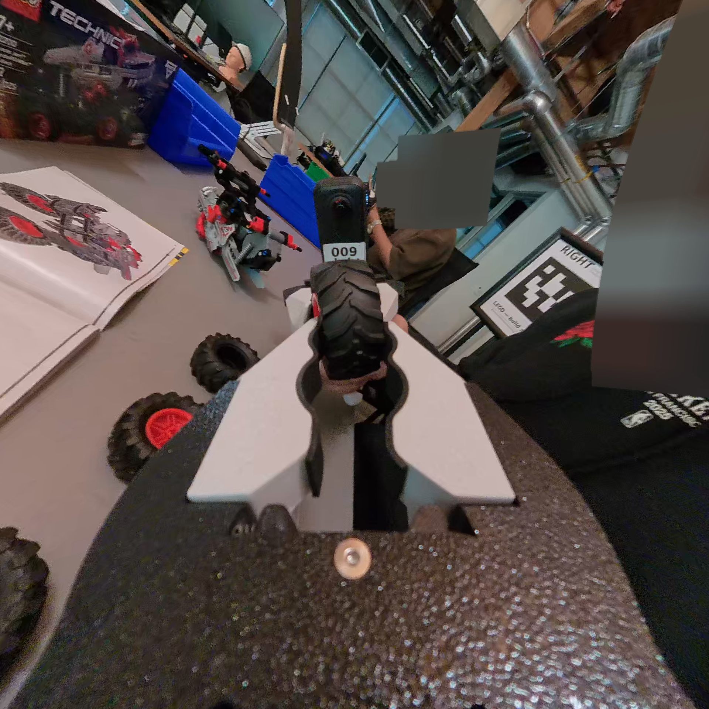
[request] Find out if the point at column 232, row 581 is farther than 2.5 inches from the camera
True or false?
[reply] false
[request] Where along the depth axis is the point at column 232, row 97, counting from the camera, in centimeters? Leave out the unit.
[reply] 334.7
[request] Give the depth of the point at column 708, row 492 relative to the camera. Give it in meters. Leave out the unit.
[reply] 0.168
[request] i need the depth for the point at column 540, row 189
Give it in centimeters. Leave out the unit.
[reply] 368.9
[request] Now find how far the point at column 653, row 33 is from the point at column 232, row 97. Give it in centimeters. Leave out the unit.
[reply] 367.0
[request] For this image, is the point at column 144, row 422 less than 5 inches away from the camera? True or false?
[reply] false
